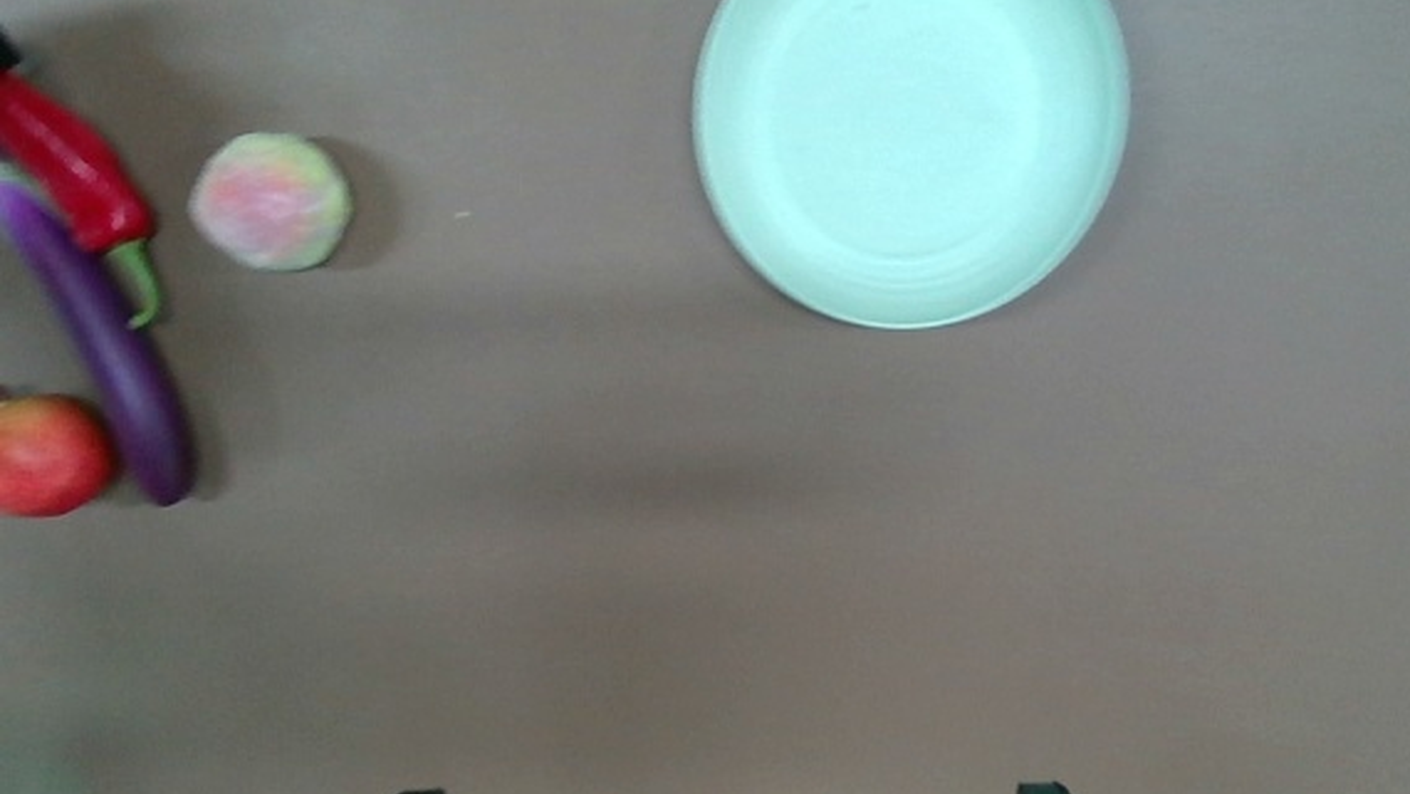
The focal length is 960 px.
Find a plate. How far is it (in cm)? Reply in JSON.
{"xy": [909, 92], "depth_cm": 51.4}
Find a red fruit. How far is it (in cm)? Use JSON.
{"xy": [58, 456], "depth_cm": 58.4}
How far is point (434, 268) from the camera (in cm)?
57.2
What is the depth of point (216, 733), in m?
0.680
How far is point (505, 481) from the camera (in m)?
0.603
